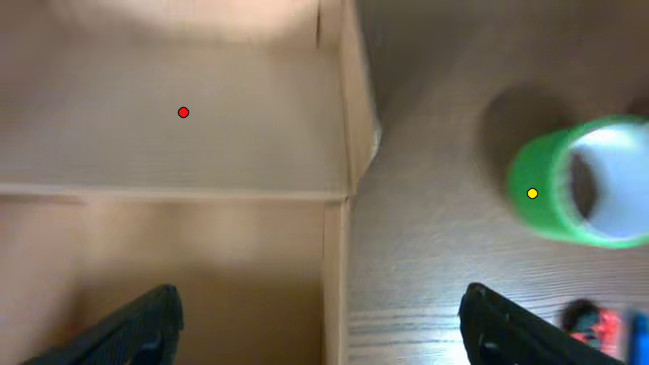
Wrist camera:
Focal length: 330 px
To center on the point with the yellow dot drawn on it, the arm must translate right.
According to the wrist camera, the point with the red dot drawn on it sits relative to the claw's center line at 2.6 cm up.
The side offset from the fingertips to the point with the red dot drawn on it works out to 8.2 cm to the left.
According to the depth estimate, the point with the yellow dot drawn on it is 24.6 cm from the camera.
